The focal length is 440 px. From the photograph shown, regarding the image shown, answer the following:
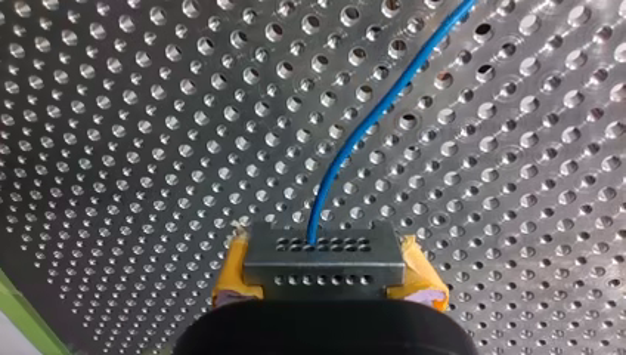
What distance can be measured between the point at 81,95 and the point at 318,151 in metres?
0.15

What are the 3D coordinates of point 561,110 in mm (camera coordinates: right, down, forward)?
(123, -40, 223)

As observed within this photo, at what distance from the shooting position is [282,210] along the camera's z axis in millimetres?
298

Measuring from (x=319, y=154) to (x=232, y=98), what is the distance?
6.0cm

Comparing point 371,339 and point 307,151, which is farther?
point 307,151

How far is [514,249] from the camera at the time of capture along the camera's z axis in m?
0.28

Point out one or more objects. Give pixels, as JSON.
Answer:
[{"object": "blue cable", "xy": [319, 198]}]

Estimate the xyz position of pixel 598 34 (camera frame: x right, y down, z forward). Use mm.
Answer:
(128, -70, 200)

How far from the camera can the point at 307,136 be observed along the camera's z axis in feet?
0.86

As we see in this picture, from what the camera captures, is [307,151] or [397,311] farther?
[307,151]

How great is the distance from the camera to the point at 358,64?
23.0 centimetres

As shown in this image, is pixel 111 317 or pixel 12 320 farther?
pixel 12 320

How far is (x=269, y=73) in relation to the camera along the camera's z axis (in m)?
0.24

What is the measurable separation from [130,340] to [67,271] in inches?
3.75

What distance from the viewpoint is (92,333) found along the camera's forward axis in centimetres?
43.9

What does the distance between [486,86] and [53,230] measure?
1.096 feet

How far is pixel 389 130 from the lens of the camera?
0.814 feet

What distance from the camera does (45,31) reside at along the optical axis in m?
0.26
